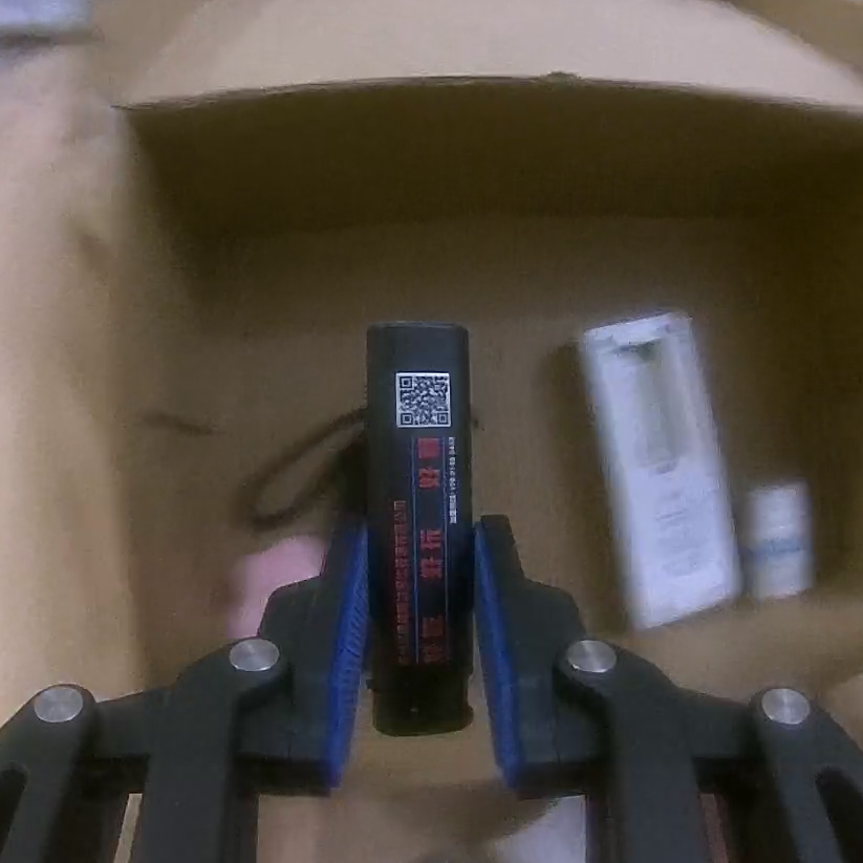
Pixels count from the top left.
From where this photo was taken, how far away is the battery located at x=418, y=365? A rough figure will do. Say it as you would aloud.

twelve centimetres

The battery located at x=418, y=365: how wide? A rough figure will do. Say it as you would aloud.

two centimetres

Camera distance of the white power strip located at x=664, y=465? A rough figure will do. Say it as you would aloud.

twenty-four centimetres

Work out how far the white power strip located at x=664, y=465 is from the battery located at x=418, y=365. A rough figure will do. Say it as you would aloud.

sixteen centimetres

